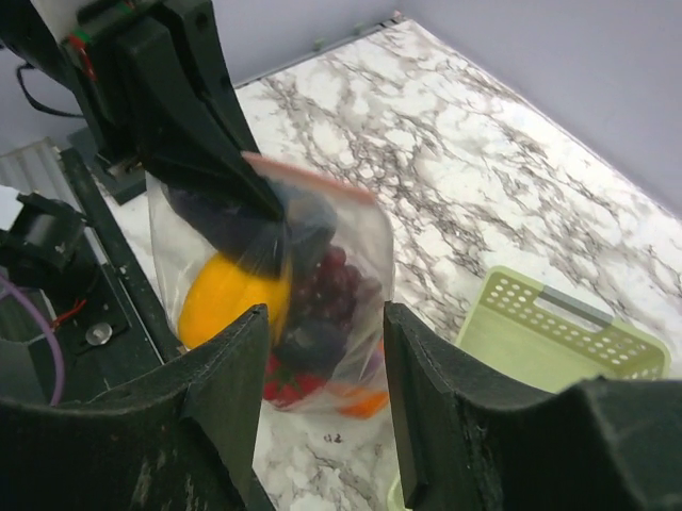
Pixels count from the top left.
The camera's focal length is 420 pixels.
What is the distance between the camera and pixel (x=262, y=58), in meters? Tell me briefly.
The depth of pixel (x=262, y=58) is 0.811 m.
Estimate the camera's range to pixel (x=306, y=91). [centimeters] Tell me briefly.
Pixel (x=306, y=91) sits 76.1 cm from the camera.
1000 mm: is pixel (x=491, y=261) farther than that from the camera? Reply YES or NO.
NO
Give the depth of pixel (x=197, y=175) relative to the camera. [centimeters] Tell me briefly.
The estimated depth of pixel (x=197, y=175) from the camera is 24.3 cm.
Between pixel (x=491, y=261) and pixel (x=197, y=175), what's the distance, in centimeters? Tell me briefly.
A string stretched from pixel (x=491, y=261) to pixel (x=197, y=175) would measure 46.0 cm.
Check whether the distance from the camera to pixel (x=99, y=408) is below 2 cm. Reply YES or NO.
NO
